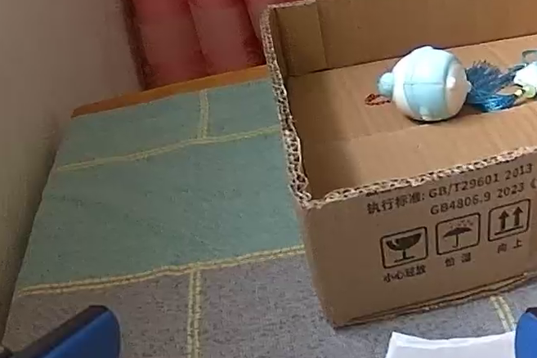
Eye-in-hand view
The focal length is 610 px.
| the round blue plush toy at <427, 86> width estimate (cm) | 4.8 |
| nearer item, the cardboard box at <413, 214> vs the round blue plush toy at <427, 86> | cardboard box |
